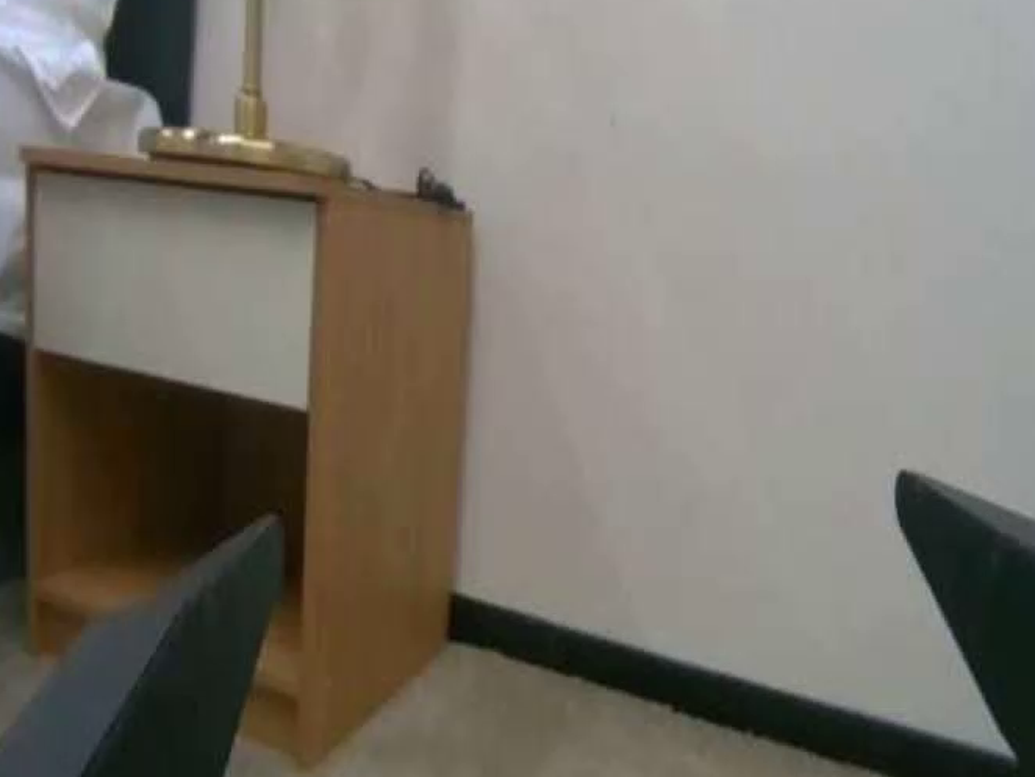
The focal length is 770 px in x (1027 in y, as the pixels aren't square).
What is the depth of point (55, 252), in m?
0.811
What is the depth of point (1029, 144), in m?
0.778
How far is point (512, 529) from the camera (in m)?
1.025
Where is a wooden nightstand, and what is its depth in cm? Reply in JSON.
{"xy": [247, 335], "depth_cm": 73.4}
